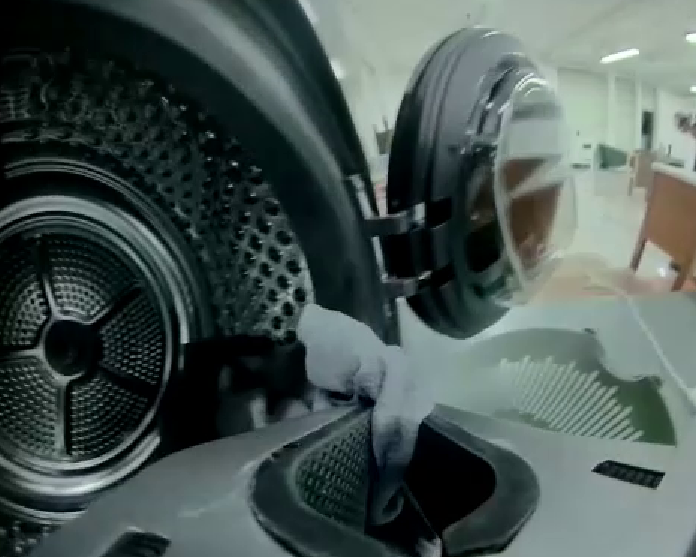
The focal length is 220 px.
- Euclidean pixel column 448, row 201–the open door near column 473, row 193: 2.7 centimetres
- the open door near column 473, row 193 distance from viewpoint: 18.2 centimetres
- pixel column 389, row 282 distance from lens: 22.2 centimetres
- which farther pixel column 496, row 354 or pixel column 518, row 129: Pixel column 496, row 354
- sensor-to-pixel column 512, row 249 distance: 19.4 centimetres
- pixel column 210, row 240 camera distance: 40.8 centimetres
